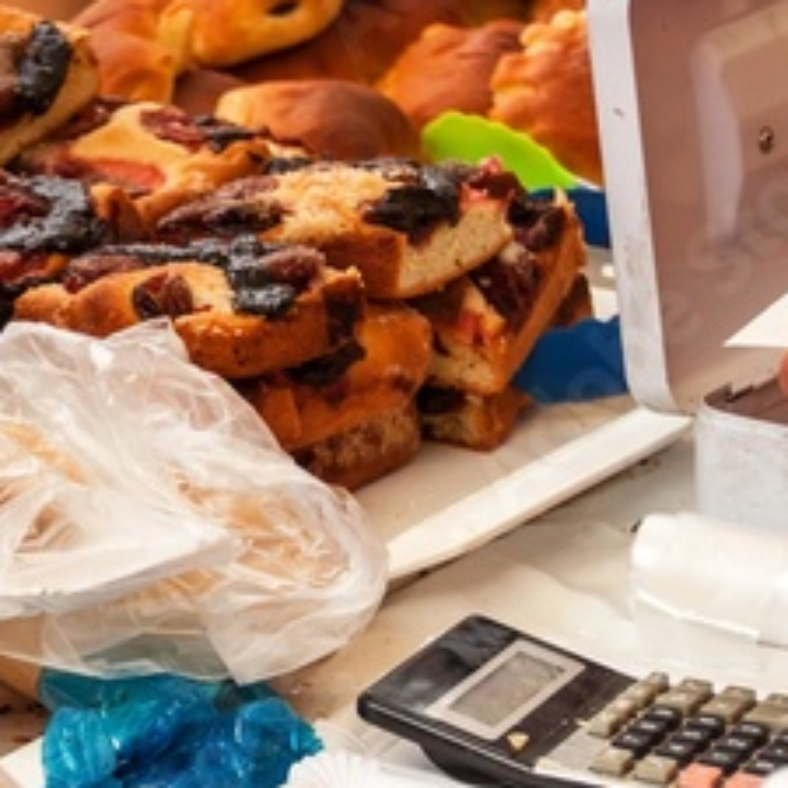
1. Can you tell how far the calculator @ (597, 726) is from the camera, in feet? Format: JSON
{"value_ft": 4.2}
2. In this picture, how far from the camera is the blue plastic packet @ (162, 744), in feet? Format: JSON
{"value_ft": 4.4}
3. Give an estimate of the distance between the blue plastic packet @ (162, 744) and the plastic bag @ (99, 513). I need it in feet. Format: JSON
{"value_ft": 0.3}
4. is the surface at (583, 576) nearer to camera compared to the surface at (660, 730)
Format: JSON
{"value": false}
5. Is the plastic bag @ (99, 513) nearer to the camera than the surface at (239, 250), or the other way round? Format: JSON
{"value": "plastic bag @ (99, 513)"}
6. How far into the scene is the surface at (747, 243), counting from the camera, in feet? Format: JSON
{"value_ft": 5.0}
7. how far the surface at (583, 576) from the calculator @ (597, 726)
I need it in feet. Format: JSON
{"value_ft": 0.8}
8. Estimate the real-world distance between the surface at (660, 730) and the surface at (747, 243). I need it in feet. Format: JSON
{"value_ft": 1.0}
